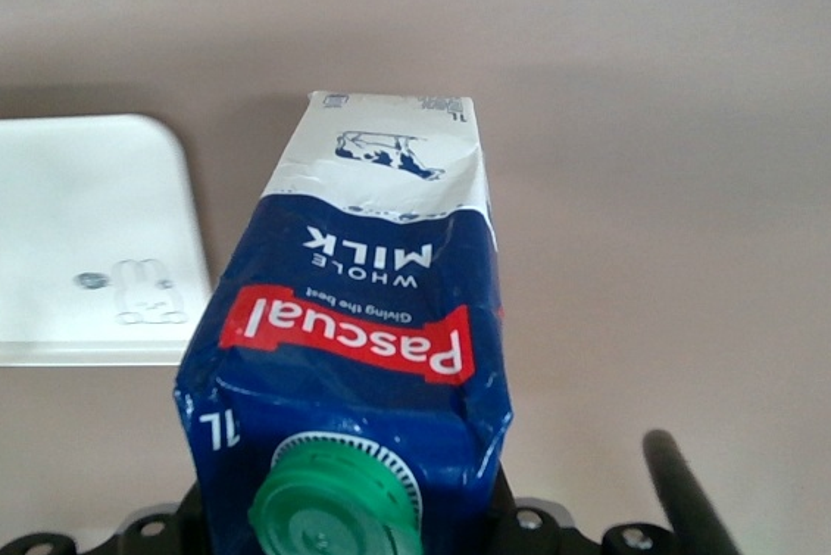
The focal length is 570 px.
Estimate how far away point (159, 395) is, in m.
0.535
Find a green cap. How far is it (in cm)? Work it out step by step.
Pixel: (333, 517)
Edge pixels: (256, 497), (421, 545)
Apparent size = √((421 - 256)² + (545 - 497)²) = 172 px
Actual size ≈ 3.0 cm
Depth = focal length × actual size / apparent size = 570 × 3.0 / 172 = 9.9 cm
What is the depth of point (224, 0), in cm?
38.2
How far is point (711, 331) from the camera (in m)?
0.475
